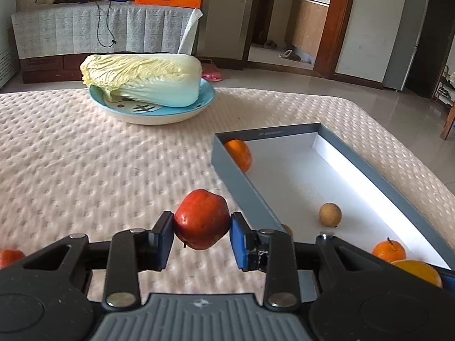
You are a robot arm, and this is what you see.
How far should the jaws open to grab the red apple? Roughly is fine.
3cm.
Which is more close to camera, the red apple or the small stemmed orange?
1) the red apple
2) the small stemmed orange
1
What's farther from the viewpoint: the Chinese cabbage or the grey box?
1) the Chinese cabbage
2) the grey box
1
